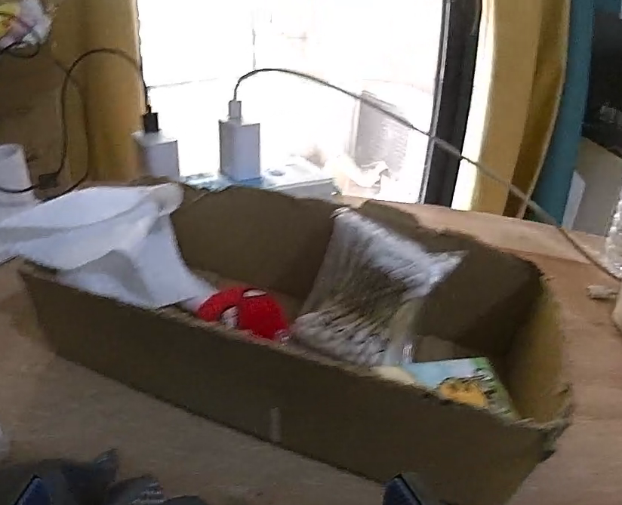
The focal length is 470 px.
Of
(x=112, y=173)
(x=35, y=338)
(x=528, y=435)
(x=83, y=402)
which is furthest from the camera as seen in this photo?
(x=112, y=173)

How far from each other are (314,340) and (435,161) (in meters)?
1.10

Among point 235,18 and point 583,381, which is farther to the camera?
point 235,18

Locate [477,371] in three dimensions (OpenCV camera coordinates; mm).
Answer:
(83, 54, 213)

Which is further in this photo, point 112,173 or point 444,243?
point 112,173

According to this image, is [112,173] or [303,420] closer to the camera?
[303,420]

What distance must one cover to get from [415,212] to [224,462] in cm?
32.0

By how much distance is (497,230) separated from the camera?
1.425ft

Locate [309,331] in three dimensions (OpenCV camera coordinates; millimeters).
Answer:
(-1, 42, 246)

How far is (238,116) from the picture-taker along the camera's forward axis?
1.320 feet

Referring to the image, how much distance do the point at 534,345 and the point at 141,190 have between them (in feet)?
0.76

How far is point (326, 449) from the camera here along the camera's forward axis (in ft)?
0.62

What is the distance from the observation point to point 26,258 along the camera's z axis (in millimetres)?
201

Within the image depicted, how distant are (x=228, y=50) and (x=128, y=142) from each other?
1.61m

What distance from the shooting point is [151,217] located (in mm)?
238

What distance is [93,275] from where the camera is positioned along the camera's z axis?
19.5cm

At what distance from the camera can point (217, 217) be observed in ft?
0.97

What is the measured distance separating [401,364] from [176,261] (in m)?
0.14

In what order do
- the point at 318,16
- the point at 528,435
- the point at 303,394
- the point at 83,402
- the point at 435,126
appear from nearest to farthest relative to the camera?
1. the point at 528,435
2. the point at 303,394
3. the point at 83,402
4. the point at 435,126
5. the point at 318,16

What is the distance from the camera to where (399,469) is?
0.18 metres

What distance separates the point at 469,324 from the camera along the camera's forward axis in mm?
265

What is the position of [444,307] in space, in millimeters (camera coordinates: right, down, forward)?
(80, 29, 267)

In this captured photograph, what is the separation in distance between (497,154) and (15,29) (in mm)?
866
